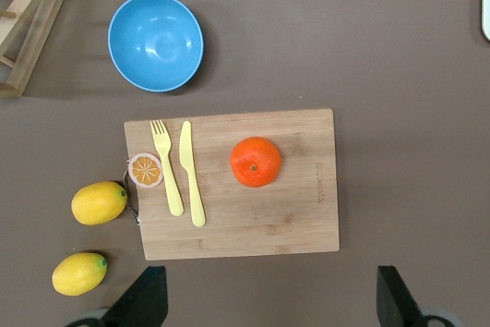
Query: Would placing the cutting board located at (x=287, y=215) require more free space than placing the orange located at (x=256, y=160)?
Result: yes
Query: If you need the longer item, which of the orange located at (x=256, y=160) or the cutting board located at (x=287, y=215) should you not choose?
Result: the orange
